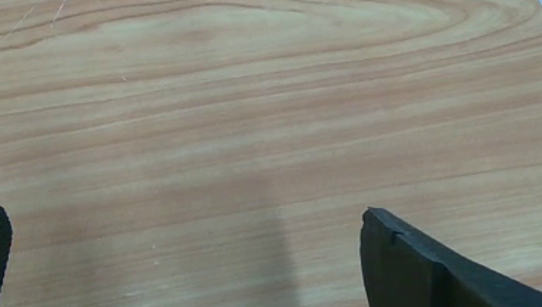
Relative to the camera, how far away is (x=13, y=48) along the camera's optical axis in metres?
0.20

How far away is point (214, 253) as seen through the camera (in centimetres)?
19.2

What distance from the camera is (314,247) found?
0.20 meters

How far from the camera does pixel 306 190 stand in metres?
0.21

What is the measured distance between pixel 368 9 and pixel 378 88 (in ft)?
0.12

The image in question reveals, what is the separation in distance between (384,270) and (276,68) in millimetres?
109

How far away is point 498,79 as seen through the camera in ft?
0.82

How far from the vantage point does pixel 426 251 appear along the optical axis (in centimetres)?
11.7

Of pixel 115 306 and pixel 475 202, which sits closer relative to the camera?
pixel 115 306

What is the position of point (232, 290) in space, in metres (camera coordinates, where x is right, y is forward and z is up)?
(-0.012, 0.190, -0.042)

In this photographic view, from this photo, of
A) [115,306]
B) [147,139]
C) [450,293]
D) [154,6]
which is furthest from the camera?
[154,6]

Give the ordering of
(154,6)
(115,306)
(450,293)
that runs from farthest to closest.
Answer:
(154,6), (115,306), (450,293)

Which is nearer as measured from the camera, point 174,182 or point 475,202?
point 174,182

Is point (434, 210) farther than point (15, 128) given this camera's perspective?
Yes

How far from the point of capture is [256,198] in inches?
8.01

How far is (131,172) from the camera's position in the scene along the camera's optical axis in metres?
0.20

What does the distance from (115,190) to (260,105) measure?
5.9cm

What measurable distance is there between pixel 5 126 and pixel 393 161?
0.433 feet

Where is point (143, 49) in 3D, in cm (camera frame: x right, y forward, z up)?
(-4.5, 21.3, 3.6)

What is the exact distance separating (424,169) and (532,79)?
6.8cm

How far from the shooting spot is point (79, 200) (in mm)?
187

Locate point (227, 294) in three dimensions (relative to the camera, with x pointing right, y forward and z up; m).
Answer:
(-0.014, 0.189, -0.043)

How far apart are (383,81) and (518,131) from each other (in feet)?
0.18
